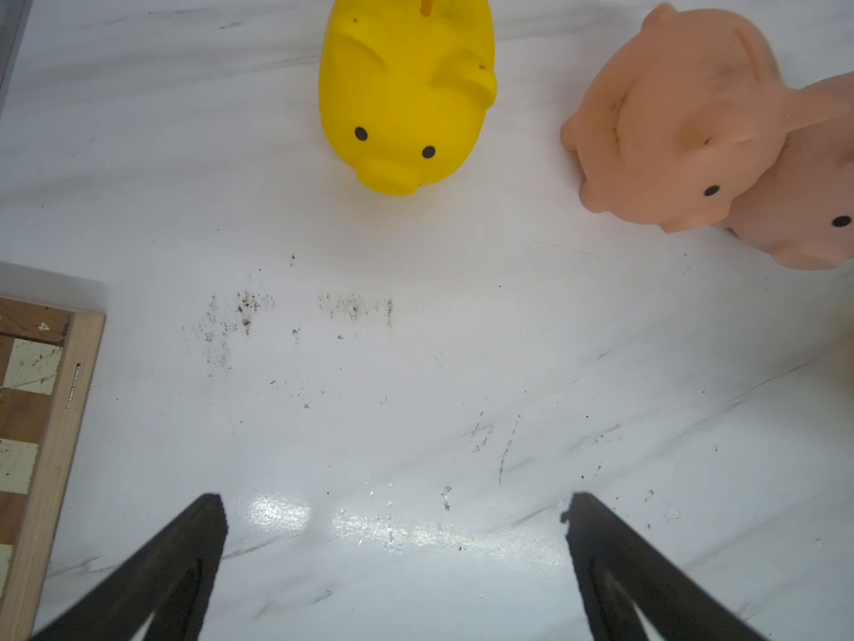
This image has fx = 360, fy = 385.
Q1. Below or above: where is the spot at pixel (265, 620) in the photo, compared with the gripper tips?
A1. below

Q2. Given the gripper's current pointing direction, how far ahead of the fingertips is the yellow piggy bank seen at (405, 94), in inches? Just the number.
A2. 5.2

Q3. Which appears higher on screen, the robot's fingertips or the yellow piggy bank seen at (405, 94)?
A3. the yellow piggy bank seen at (405, 94)

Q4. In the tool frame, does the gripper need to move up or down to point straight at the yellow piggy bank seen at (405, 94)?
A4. up

